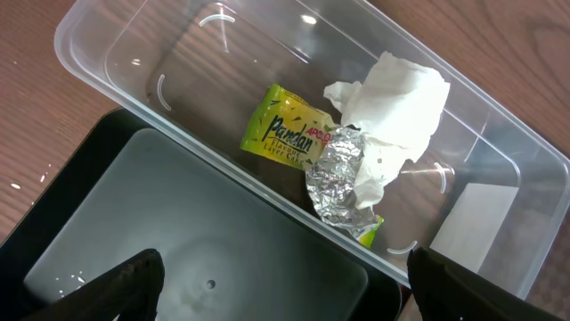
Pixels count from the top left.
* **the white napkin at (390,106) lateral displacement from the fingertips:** 7 cm to the right
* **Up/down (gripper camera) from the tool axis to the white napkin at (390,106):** up
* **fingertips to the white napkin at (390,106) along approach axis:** 13 cm
